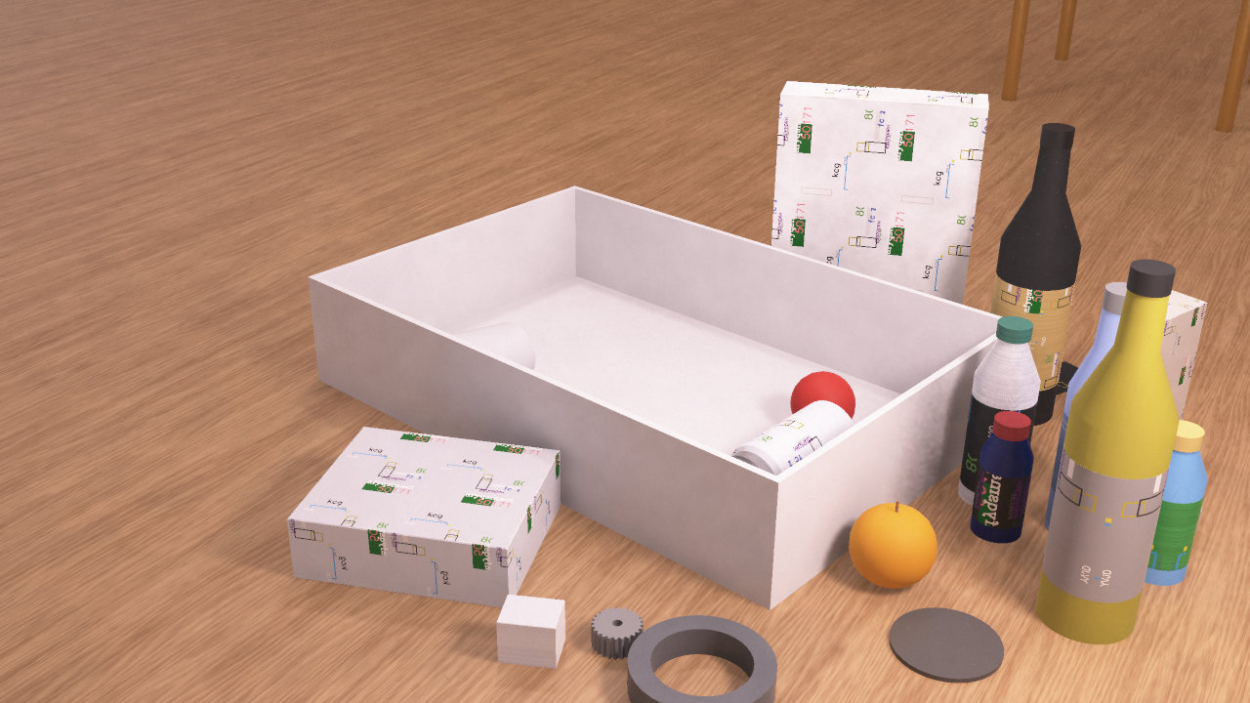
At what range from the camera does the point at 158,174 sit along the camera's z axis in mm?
2037

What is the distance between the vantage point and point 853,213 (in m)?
1.427

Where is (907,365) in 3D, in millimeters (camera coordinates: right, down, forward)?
(295, 15, 1371)

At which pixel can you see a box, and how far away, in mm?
(881,181), 1405 mm

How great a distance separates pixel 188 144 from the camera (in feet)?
7.138

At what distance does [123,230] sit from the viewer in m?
1.815

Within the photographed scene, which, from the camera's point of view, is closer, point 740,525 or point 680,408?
point 740,525

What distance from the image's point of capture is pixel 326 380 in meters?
1.405

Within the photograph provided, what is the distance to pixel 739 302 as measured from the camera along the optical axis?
1.500 meters

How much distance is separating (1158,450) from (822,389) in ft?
1.246

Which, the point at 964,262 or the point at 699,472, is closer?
the point at 699,472

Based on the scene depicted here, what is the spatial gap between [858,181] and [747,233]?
1.380 ft

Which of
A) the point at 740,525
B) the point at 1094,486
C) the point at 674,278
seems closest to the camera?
the point at 1094,486

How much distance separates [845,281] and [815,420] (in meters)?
0.237

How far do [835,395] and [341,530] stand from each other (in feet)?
1.615

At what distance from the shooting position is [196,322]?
5.068 ft

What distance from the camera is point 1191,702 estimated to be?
961 millimetres

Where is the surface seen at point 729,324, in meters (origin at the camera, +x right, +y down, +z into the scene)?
(0.122, -0.031, 1.522)
